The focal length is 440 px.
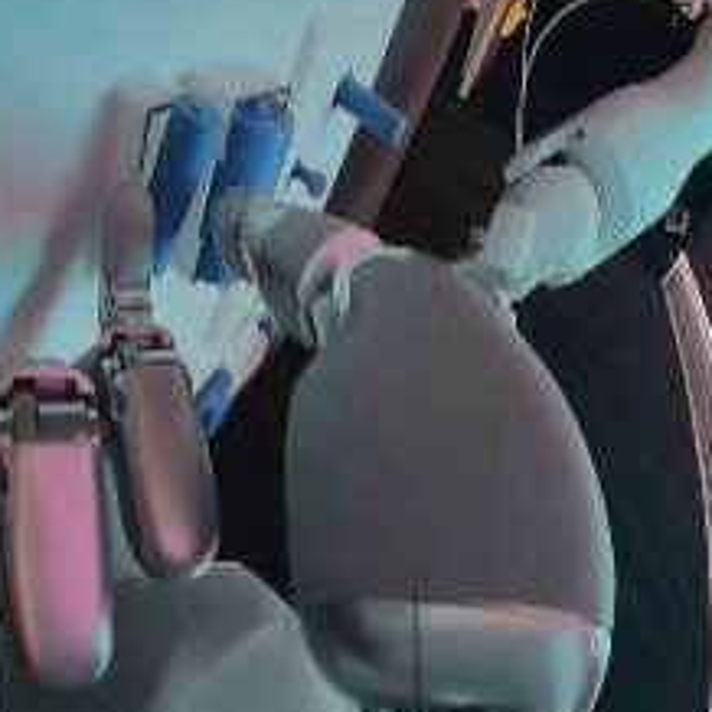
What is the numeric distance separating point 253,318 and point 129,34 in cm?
27.1

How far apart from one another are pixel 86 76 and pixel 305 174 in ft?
0.536

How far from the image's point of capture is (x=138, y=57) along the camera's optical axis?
102 millimetres

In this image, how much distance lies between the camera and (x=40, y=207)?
0.310 ft

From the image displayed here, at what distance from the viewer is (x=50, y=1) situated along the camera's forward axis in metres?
0.067

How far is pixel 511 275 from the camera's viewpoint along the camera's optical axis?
0.397 meters

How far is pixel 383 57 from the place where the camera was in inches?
12.92

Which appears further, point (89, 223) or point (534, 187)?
point (534, 187)

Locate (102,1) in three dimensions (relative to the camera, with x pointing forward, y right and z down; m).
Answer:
(0.080, -0.057, -0.070)

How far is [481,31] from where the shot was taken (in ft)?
4.805

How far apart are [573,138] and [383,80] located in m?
0.200

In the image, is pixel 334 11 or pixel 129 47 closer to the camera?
pixel 129 47

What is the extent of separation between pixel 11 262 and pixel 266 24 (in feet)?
0.401

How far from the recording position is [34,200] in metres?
0.091

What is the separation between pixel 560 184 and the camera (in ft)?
1.285

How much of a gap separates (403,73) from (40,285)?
1.344 feet

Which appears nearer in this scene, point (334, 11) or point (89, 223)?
point (89, 223)

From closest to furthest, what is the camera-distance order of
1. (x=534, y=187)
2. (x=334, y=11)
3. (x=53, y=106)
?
(x=53, y=106) → (x=334, y=11) → (x=534, y=187)

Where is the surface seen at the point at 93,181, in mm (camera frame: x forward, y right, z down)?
(110, -76, -42)

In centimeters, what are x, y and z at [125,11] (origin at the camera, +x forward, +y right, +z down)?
(8.8, -5.5, -7.3)

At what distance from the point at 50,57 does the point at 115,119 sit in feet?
0.103

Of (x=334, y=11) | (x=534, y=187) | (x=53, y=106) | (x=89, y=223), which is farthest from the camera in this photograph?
(x=534, y=187)

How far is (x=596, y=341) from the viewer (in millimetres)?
1778
